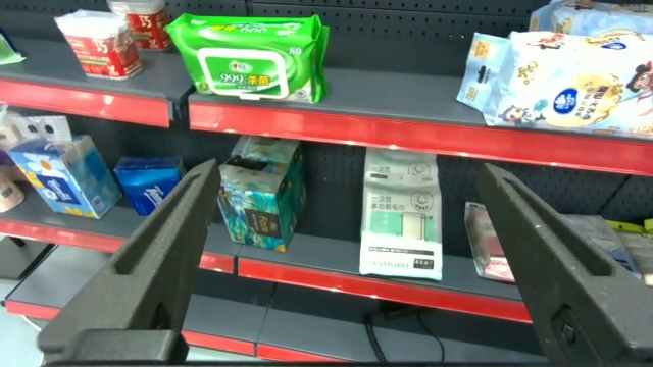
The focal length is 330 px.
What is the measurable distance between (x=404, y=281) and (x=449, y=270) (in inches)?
4.37

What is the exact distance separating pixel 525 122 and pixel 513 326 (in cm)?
82.0

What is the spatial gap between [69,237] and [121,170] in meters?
0.214

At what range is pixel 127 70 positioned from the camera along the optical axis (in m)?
0.512

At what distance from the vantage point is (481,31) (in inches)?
24.33

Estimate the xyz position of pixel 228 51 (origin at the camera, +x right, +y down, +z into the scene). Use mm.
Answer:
(-124, -174, 422)

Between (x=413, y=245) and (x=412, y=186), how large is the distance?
0.135 meters

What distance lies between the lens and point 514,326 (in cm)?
100.6

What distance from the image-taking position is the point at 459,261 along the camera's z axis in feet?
2.472

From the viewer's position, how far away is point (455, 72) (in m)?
0.554

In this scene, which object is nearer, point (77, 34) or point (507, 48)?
point (507, 48)

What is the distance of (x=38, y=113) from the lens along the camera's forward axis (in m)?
0.716

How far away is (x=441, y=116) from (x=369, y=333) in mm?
718

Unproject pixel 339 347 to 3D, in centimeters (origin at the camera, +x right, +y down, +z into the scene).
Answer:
(3.4, 44.0, 94.1)

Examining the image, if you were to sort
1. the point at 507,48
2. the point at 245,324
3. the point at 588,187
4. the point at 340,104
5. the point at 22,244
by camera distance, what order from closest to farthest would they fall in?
1. the point at 507,48
2. the point at 340,104
3. the point at 588,187
4. the point at 245,324
5. the point at 22,244

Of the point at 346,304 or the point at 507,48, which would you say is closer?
the point at 507,48

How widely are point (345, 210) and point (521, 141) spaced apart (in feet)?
1.562

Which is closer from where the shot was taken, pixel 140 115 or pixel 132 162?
pixel 140 115

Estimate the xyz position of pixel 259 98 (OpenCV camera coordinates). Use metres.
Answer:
(-0.095, -0.128, 0.474)

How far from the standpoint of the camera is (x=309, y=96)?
0.469 m

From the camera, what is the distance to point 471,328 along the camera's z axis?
3.262 feet

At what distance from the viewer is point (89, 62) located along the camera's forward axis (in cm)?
50.2

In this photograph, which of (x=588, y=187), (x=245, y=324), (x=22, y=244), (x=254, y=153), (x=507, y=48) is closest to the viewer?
(x=507, y=48)
